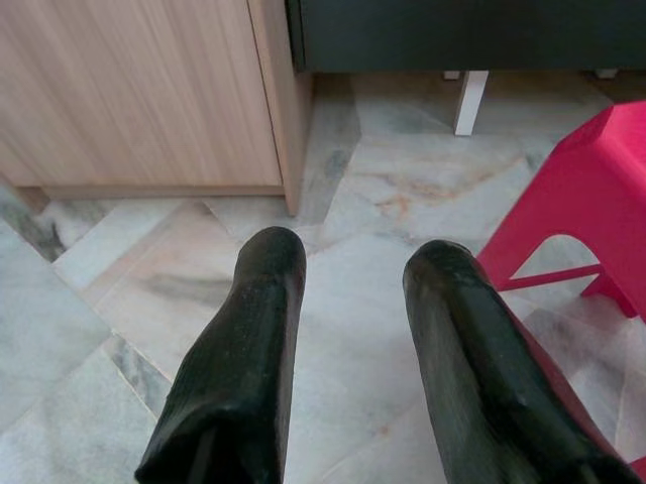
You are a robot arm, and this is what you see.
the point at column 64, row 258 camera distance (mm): 831
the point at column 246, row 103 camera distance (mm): 644
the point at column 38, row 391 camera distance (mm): 664
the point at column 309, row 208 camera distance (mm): 875
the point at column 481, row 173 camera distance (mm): 902
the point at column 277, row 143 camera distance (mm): 704
